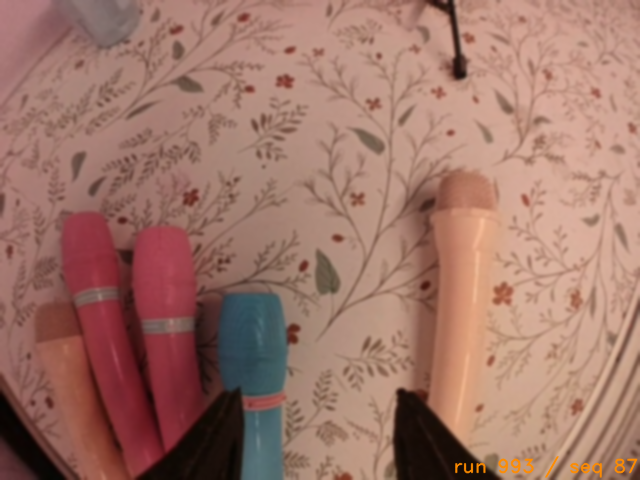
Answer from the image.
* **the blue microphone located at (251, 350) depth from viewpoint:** 18.9 centimetres
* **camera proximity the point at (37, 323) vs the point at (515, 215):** The point at (37, 323)
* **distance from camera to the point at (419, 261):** 23.7 centimetres
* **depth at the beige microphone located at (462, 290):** 20.1 centimetres
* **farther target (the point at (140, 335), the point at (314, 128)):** The point at (314, 128)
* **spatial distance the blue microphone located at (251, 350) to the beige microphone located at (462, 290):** 13.5 centimetres
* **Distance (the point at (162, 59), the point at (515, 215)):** 35.7 centimetres
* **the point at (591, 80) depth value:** 28.0 centimetres
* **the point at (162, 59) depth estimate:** 28.8 centimetres
